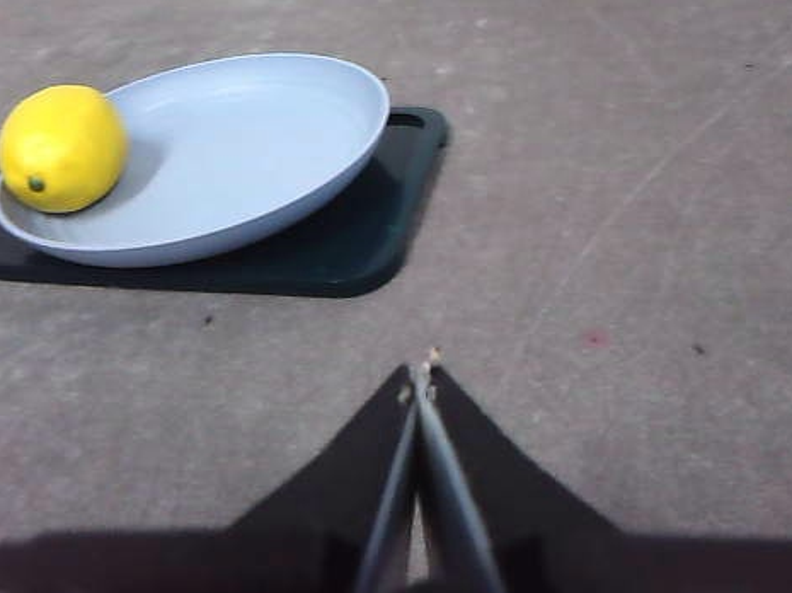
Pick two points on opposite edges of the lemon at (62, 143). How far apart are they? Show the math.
Real span ≈ 6.4 cm
Endpoints: (62, 86), (62, 212)
Apparent span = 212 − 86 = 126 px
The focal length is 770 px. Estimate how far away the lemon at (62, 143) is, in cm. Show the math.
Depth = focal length × real span ÷ apparent span = 770 × 6.4 ÷ 126 = 39.1 cm
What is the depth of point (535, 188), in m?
0.380
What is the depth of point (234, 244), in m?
0.331
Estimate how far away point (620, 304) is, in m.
0.305
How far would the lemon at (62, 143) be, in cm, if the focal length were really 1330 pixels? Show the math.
Depth = focal length × real span ÷ apparent span = 1330 × 6.4 ÷ 126 = 67.6 cm
